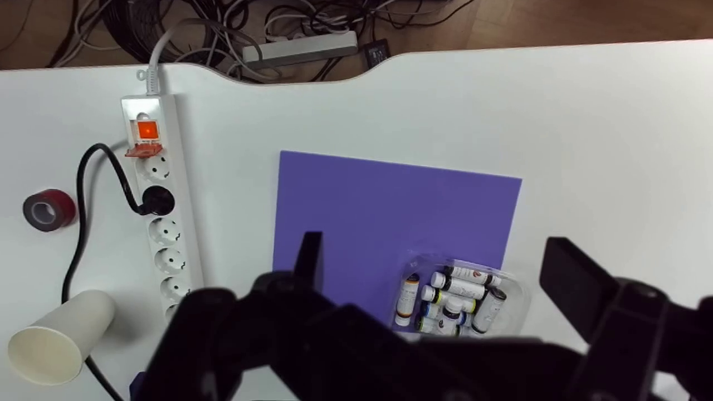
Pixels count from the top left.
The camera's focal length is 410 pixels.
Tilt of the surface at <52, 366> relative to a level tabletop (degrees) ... 16
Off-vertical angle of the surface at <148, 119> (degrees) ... 83
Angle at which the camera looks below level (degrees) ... 71
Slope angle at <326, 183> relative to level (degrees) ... 0
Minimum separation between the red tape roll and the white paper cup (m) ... 0.10
